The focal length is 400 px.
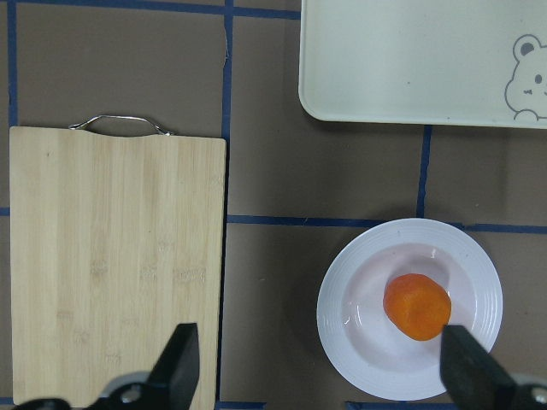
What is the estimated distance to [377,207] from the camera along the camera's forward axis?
19.31 inches

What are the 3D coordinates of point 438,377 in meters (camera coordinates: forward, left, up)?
(0.490, -0.200, -0.215)

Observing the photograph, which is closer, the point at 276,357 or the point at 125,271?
the point at 125,271

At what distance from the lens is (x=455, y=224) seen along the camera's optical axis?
49.6cm

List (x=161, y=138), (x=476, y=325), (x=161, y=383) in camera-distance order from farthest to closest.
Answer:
1. (x=476, y=325)
2. (x=161, y=138)
3. (x=161, y=383)

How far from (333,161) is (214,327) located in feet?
0.812

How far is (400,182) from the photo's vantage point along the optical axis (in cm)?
48.8

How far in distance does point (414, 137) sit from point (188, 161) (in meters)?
0.274

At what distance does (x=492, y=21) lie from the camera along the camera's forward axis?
47.3 centimetres

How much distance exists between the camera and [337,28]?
463mm

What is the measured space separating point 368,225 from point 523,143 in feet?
0.715

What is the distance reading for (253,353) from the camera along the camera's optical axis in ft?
1.635

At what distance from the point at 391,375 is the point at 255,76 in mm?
401

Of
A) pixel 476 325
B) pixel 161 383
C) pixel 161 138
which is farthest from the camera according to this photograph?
pixel 476 325

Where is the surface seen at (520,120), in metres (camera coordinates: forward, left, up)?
(0.484, -0.298, 0.104)

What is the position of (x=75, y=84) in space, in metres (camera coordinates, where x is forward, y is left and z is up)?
(0.457, 0.234, 0.139)

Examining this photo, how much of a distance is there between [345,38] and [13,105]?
39.5cm

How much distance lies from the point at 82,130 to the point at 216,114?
15.3 centimetres

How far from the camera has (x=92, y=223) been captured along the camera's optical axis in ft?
1.503

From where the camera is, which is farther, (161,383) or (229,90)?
(229,90)

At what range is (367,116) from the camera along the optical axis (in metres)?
0.472

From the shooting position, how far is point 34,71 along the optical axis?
45.4cm

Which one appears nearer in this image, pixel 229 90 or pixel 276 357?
pixel 229 90
